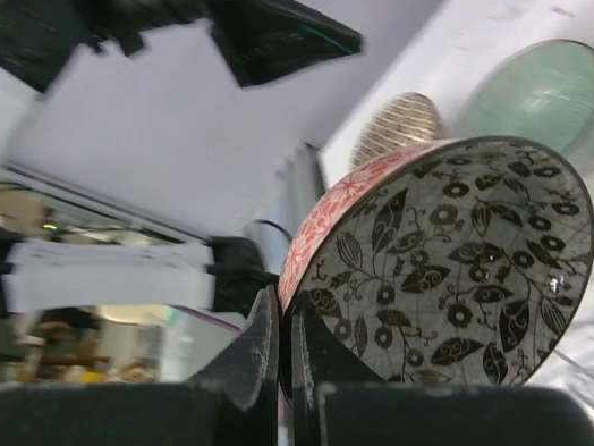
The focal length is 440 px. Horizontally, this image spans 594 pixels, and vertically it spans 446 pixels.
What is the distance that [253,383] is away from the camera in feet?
0.244

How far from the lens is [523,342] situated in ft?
0.562

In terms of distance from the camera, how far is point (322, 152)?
74.6 centimetres

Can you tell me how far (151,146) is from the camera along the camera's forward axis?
2.456ft

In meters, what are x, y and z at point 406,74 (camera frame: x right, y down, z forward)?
(0.143, -0.193, 0.583)

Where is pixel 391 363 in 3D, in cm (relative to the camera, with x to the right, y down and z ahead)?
(3.9, 5.8, 18.2)

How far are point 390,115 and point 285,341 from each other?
0.410 m

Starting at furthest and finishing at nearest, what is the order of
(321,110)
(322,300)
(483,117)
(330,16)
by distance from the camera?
(321,110) > (330,16) > (483,117) > (322,300)

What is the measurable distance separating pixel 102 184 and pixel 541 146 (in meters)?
0.788

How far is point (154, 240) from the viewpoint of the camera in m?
0.867

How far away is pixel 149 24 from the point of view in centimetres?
34.6

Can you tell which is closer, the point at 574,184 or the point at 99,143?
the point at 574,184

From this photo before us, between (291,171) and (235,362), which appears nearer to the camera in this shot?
(235,362)

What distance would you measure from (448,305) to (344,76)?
0.571m

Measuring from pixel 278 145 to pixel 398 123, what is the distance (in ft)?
1.139

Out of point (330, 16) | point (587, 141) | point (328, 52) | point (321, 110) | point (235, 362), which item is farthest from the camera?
point (321, 110)

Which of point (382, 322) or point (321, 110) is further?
point (321, 110)

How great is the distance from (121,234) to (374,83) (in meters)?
0.536

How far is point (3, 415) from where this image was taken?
0.032 meters

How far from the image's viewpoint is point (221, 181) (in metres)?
0.814

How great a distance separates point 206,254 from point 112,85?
0.349 meters

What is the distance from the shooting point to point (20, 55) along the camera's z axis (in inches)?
12.74

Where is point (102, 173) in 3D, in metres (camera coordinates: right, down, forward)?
(-0.342, -0.088, 0.778)
